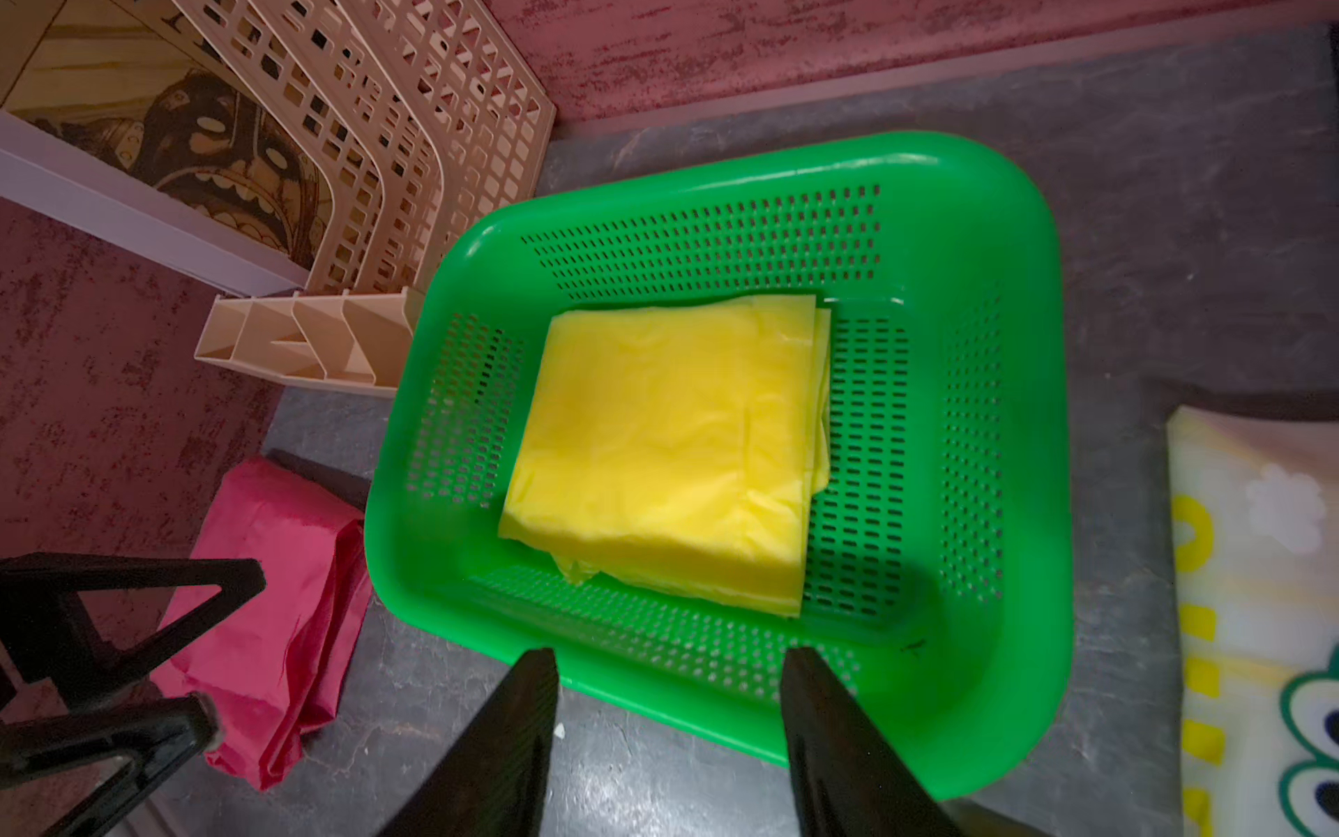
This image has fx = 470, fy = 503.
Prompt: How broad is the basket? Reply in plain English.
Response: The basket has a width of 26.9 cm.

Prompt: Depth estimate for the raincoat, please. Reply in plain English.
Response: Measured from the camera, the raincoat is 31.6 cm away.

Prompt: How long is the basket at its longest point? Reply in plain English.
Response: Tip to tip, the basket measures about 38.3 cm.

